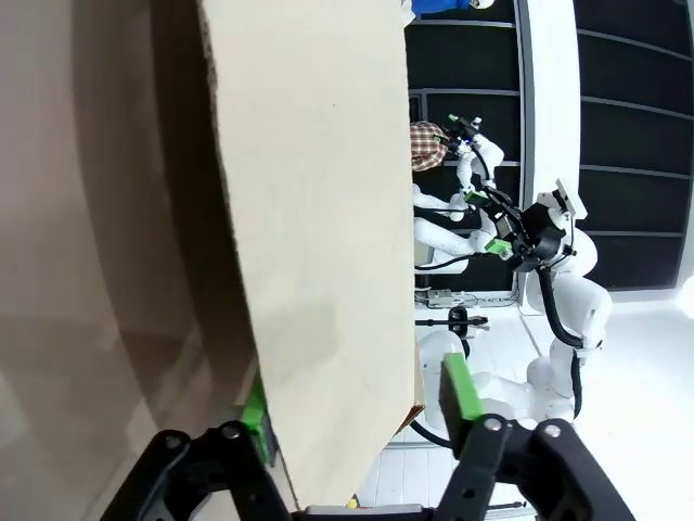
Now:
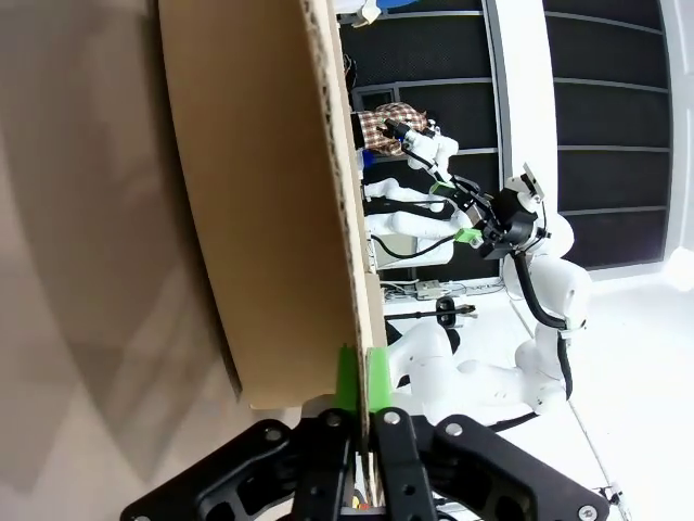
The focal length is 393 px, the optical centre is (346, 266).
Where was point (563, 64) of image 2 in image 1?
[591, 83]
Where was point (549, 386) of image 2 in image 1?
[558, 404]
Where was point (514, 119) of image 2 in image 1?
[539, 135]
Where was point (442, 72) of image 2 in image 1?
[471, 81]
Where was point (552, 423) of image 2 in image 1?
hidden
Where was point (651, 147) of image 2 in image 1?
[671, 173]
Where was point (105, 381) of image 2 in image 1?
[148, 369]
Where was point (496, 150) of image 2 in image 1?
[518, 164]
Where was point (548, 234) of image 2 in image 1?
[573, 252]
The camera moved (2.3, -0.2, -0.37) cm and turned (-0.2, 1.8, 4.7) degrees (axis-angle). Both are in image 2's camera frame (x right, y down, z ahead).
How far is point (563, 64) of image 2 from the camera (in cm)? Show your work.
In image 1: (591, 83)
Lens distortion: too large to triangulate
Estimated depth ≈ 362.2 cm
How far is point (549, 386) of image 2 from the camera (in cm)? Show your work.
In image 1: (558, 404)
Lens distortion: too large to triangulate
Estimated depth ≈ 86.0 cm
